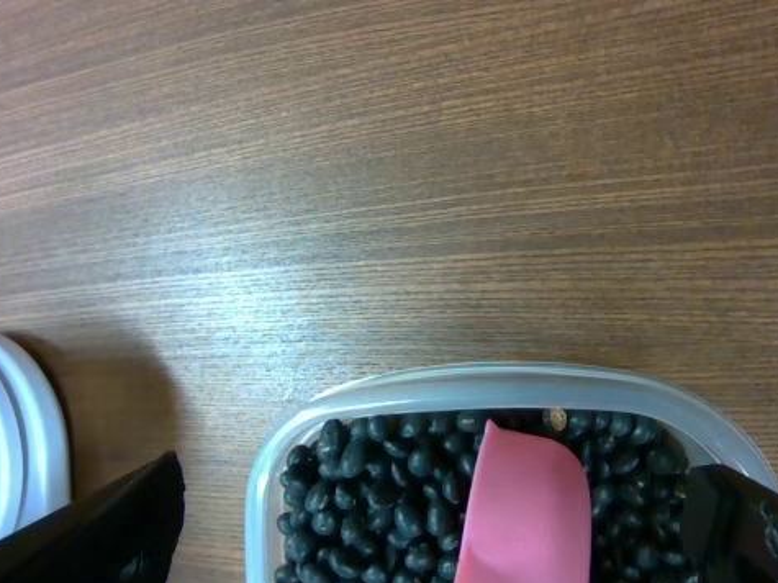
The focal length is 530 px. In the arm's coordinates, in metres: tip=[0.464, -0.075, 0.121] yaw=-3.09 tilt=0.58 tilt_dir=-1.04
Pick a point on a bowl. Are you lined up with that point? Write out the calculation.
Bowl: at (485, 385)
Going straight down, the gripper lands at: (511, 425)
Error right in the picture ≈ -0.005 m
Error up in the picture ≈ 0.013 m
Picture right, in the arm's axes = (cos(yaw), sin(yaw)) = (cos(-3.09), sin(-3.09)) = (-0.999, -0.052)
Picture up, in the arm's axes = (-sin(yaw), cos(yaw)) = (0.052, -0.999)
Move = error right × picture right + error up × picture up = -0.005 × (-0.999, -0.052) + 0.013 × (0.052, -0.999) = (0.006, -0.013) m
Goal = tip + move = (0.464, -0.075) + (0.006, -0.013) = (0.470, -0.088) m
Length of the move = √(0.006² + (-0.013)²) = 0.014 m
Lined up (within 0.02 m)? 0.014 < 0.02, so yes
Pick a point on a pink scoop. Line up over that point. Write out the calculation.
Pink scoop: at (529, 516)
Going straight down, the gripper lands at: (511, 425)
Error right in the picture ≈ 0.008 m
Error up in the picture ≈ -0.021 m
Picture right, in the arm's axes = (cos(yaw), sin(yaw)) = (cos(-3.09), sin(-3.09)) = (-0.999, -0.052)
Picture up, in the arm's axes = (-sin(yaw), cos(yaw)) = (0.052, -0.999)
Move = error right × picture right + error up × picture up = 0.008 × (-0.999, -0.052) + (-0.021) × (0.052, -0.999) = (-0.009, 0.021) m
Goal = tip + move = (0.464, -0.075) + (-0.009, 0.021) = (0.455, -0.054) m
Length of the move = √((-0.009)² + 0.021²) = 0.023 m
Lined up to begin with (within 0.02 m)? 0.023 ≥ 0.02, so no
